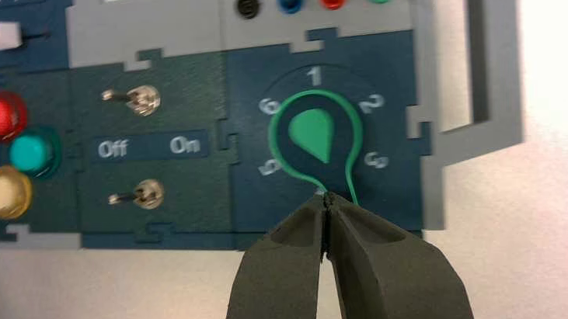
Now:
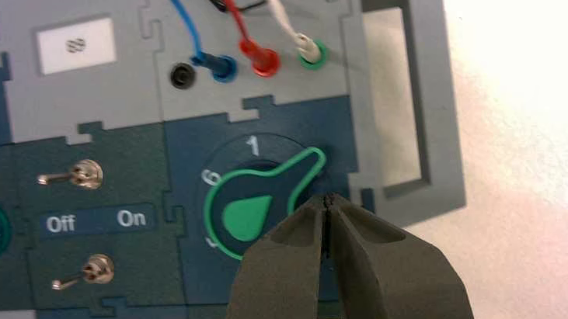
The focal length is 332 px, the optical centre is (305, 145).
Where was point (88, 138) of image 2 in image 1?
[147, 65]
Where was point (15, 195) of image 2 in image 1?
[69, 120]
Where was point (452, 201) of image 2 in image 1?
[510, 139]
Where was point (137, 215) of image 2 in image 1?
[191, 142]
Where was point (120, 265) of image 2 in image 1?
[170, 191]
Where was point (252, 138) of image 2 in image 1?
[314, 69]
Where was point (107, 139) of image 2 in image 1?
[166, 66]
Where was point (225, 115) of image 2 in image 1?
[288, 45]
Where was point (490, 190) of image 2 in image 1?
[528, 154]
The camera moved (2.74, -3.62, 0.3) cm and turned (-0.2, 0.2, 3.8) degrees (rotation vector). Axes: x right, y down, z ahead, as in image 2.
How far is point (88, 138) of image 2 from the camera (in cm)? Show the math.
Same point in image 1: (147, 65)
Lens distortion: small
Without the rotation = (147, 65) rotated by (0.2, -0.2, -3.8) degrees = (140, 74)
Parallax in y = 74 − 138 = -64 px
Pixels from centre = 74 − 145 = -71 px
Depth = (focal length × move down − pixels from centre × move ahead) / parallax = (332 × (-3.62) − (-71) × 0.3) / (-64) = (-1201.84 − (-21.3)) / (-64) = -1180.54 / (-64) = 18.4 cm
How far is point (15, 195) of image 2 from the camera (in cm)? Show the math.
Same point in image 1: (69, 120)
Lens distortion: small
Without the rotation = (69, 120) rotated by (0.2, -0.2, -3.8) degrees = (66, 135)
Parallax in y = 135 − 195 = -60 px
Pixels from centre = 135 − 145 = -10 px
Depth = (focal length × move down − pixels from centre × move ahead) / parallax = (332 × (-3.62) − (-10) × 0.3) / (-60) = (-1201.84 − (-3)) / (-60) = -1198.84 / (-60) = 20.0 cm
